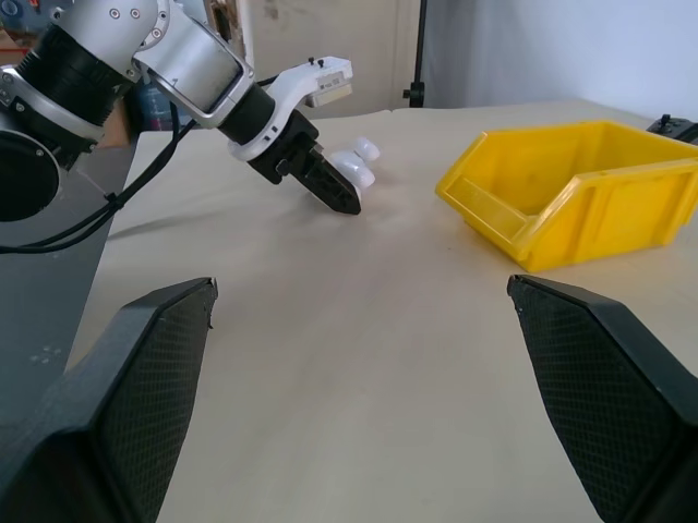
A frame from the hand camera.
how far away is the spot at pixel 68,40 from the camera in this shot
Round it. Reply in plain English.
The estimated depth of the spot at pixel 68,40 from the camera is 26 cm.

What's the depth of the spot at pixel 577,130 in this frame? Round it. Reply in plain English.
From where the picture was taken, the spot at pixel 577,130 is about 39 cm away.

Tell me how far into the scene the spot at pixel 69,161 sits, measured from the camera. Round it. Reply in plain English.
In camera coordinates, the spot at pixel 69,161 has a depth of 29 cm.

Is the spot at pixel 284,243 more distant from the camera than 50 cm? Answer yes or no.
No

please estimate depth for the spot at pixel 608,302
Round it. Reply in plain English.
The camera's distance to the spot at pixel 608,302 comes out to 8 cm.

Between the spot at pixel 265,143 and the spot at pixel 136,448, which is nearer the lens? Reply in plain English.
Of the spot at pixel 265,143 and the spot at pixel 136,448, the one nearer the lens is the spot at pixel 136,448.

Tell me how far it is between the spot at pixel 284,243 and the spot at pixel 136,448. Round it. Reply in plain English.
The estimated distance from the spot at pixel 136,448 to the spot at pixel 284,243 is 30 cm.

